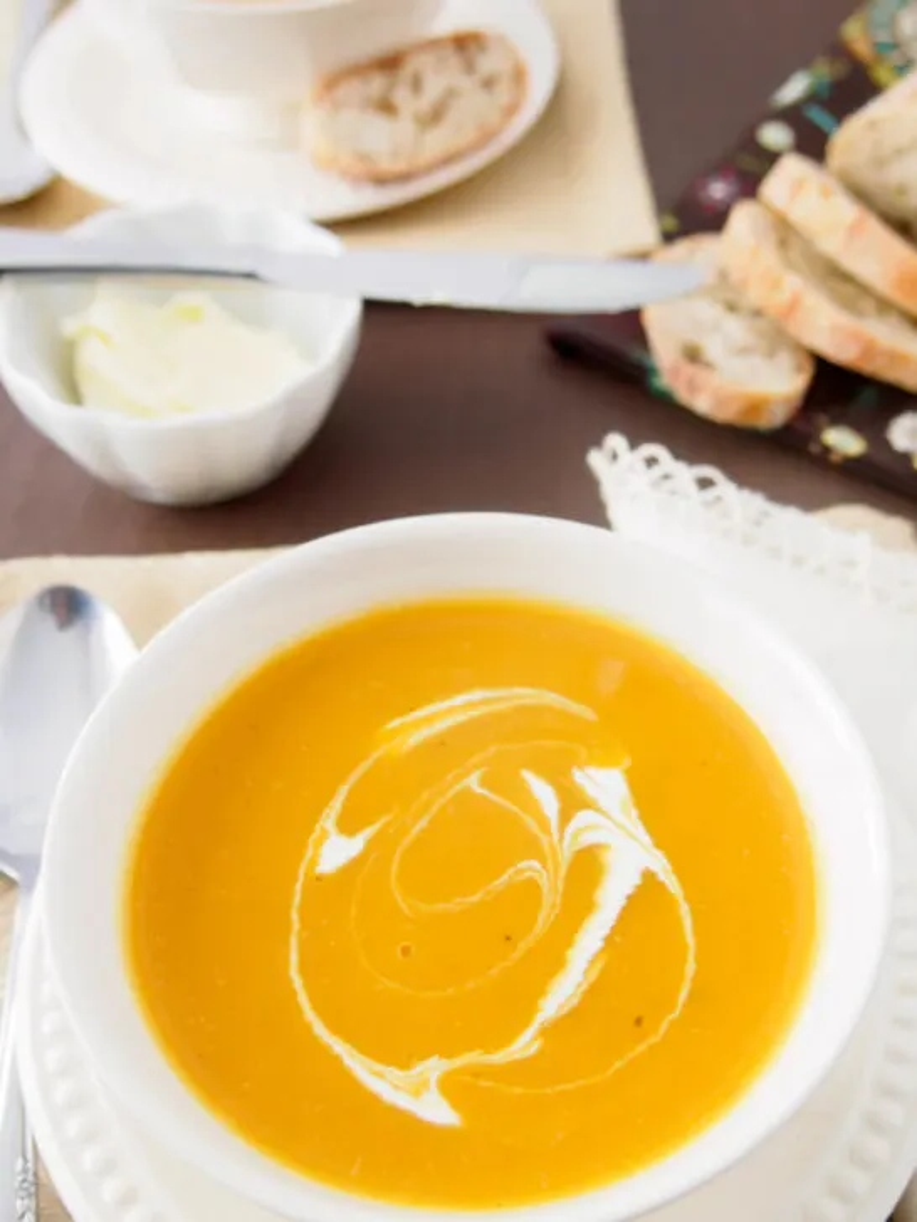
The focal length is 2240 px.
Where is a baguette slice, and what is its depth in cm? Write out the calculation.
Position in the image: (415, 106)
Opposite edges: (309, 145), (524, 66)
Apparent size = √((524 - 309)² + (145 - 66)²) = 229 px
True size ≈ 8.0 cm
Distance from the camera = focal length × true size / apparent size = 2240 × 8.0 / 229 = 78.3 cm
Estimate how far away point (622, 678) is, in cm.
56.6
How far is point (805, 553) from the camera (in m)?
0.617
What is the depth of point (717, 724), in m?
0.556
